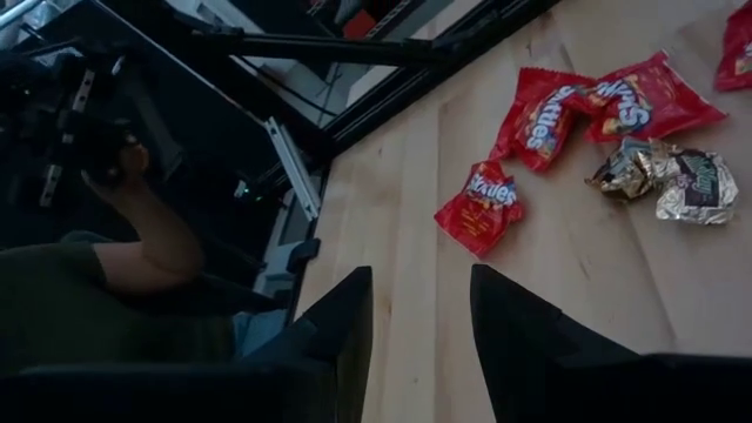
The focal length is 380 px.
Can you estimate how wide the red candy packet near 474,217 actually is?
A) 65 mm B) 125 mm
A
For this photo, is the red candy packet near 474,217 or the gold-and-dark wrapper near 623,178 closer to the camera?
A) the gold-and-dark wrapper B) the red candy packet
A
